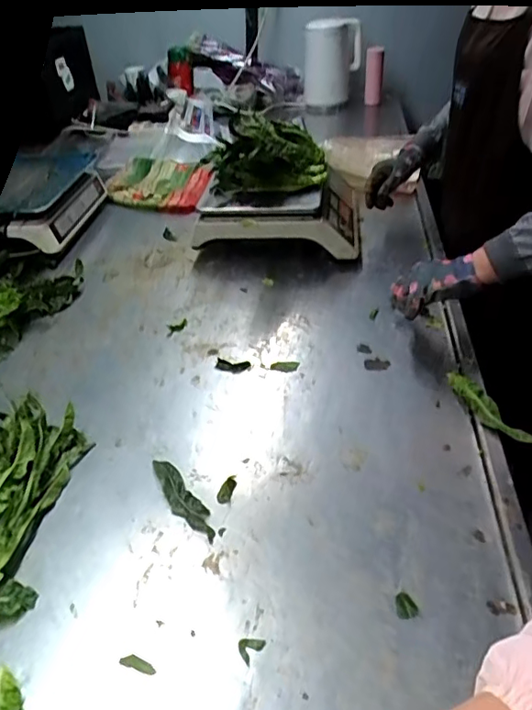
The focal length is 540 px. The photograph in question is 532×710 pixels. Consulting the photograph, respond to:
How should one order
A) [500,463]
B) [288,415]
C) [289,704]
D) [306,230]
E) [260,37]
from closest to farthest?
1. [289,704]
2. [500,463]
3. [288,415]
4. [306,230]
5. [260,37]

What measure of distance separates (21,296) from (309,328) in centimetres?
48.6

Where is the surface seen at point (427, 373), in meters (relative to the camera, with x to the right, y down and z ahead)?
(0.227, 0.026, 0.761)

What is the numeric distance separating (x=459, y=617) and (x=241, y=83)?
1.863 metres

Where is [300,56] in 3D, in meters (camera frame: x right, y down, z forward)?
(0.119, -1.035, 1.884)

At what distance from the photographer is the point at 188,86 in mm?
1911

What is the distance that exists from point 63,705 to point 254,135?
0.943 m

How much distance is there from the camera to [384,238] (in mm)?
1044

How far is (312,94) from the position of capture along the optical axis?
202.6cm

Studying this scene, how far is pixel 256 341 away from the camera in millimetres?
834

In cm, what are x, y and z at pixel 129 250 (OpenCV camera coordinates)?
(-27.9, -21.4, 111.4)

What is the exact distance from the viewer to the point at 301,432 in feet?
2.245

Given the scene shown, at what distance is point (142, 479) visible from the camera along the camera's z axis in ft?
2.102

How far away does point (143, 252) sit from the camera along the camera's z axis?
1.098 meters

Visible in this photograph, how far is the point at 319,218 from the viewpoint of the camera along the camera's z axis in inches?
38.45

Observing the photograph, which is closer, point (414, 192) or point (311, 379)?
point (311, 379)

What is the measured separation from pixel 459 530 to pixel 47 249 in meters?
0.896

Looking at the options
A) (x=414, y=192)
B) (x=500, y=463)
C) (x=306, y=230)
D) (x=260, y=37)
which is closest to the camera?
(x=500, y=463)

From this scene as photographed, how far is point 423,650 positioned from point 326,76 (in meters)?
1.938

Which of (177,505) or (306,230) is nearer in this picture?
(177,505)

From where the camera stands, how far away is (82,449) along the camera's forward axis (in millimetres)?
681

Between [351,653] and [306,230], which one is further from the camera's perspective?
[306,230]

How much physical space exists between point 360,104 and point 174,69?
0.692 metres
